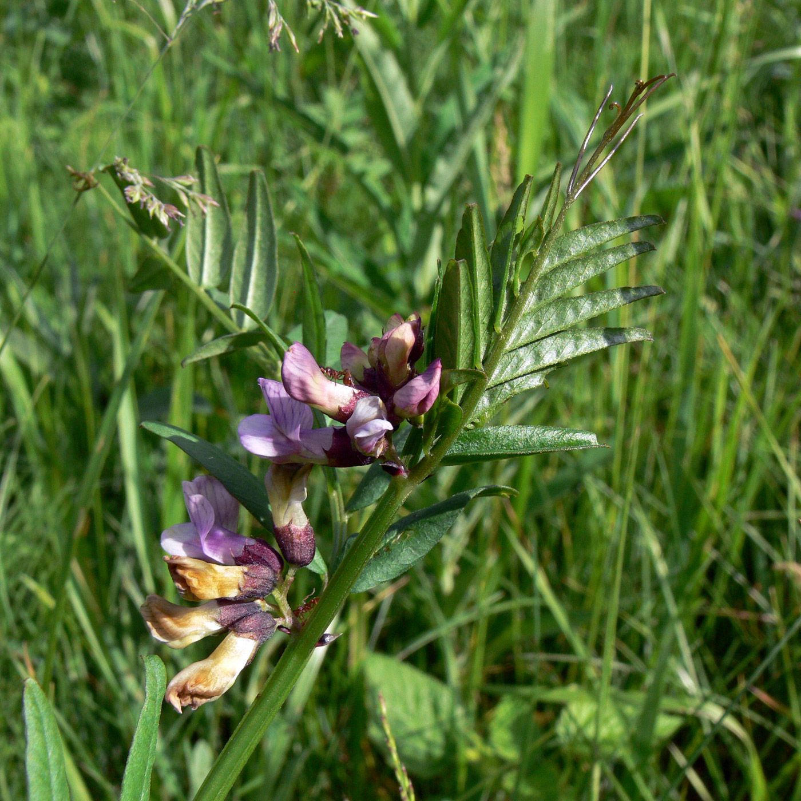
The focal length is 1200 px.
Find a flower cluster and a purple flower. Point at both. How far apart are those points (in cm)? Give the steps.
Flower cluster: pixel (285, 482), depth ≈ 15.2 cm
Purple flower: pixel (285, 429), depth ≈ 14.6 cm
Offset in the image plane ≈ 0.7 cm
Depth offset = 15.2 − 14.6 = 0.6 cm
Total distance = √(offset in the image plane² + depth offset²) = √(0.7² + 0.6²) = 0.9 cm
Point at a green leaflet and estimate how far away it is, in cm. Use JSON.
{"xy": [418, 538], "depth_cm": 15.2}
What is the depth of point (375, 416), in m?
0.138
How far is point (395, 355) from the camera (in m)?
0.142
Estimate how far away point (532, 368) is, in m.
0.148
